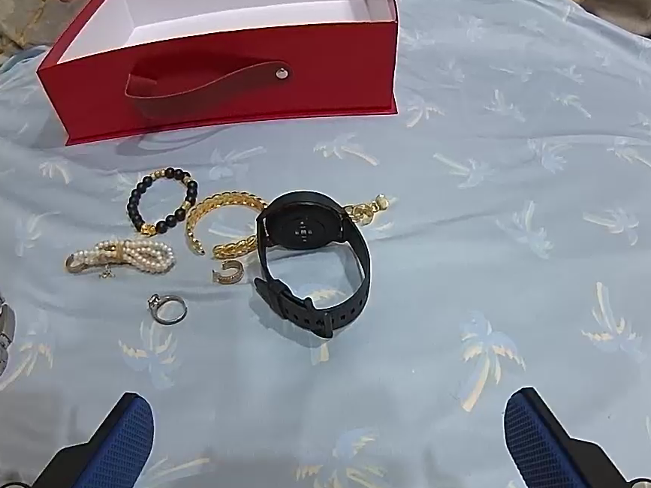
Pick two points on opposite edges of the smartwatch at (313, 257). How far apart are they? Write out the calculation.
Physical size: about 7.8 cm
Endpoints: (310, 331), (316, 193)
Size in the image = sqrt((316 - 310)^2 + (331 - 193)^2) = 138 px
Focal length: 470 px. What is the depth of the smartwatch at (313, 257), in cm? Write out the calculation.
Distance from the camera = focal length * physical size / size in the image = 470 * 7.8 / 138 = 26.6 cm
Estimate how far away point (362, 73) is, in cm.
36.7
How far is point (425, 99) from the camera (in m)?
0.419
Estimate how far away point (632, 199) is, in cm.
31.8
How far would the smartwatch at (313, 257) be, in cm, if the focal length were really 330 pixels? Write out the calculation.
Distance from the camera = focal length * physical size / size in the image = 330 * 7.8 / 138 = 18.7 cm
